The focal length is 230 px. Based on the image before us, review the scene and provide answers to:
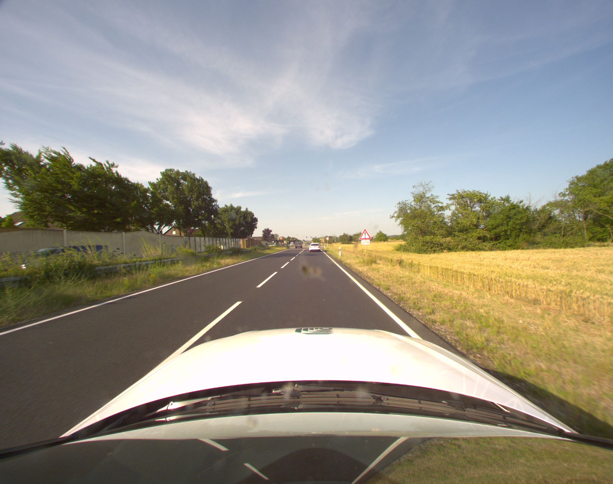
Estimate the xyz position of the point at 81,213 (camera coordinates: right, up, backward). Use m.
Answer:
(-24.27, 2.78, -24.29)

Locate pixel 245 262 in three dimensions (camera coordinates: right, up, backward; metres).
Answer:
(-5.35, -1.77, -18.83)

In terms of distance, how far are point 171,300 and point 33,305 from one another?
10.1 feet

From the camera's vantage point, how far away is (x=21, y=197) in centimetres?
2180

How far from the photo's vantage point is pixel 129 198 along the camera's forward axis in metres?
32.2

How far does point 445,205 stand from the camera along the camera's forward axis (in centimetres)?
2628

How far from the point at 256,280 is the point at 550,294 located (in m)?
9.63

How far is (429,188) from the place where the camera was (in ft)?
89.3

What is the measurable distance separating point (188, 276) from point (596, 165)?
227ft

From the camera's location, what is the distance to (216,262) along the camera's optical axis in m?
16.2

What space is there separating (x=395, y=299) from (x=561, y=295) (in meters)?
4.85

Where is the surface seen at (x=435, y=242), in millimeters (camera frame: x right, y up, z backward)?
(13790, -250, -25369)

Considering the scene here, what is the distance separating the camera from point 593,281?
7833 mm

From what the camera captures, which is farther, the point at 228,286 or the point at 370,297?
the point at 228,286

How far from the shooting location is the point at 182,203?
4561 cm

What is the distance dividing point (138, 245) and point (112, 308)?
89.3ft

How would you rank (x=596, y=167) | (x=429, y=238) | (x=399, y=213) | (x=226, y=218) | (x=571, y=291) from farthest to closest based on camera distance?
(x=226, y=218) → (x=596, y=167) → (x=399, y=213) → (x=429, y=238) → (x=571, y=291)

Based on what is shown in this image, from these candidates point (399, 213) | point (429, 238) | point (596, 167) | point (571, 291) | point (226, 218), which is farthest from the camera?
point (226, 218)

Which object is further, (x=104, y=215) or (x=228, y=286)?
(x=104, y=215)

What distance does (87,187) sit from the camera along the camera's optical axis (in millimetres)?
25815

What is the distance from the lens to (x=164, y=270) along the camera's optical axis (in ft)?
33.9

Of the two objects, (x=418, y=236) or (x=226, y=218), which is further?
(x=226, y=218)

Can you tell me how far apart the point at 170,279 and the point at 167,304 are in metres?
5.29
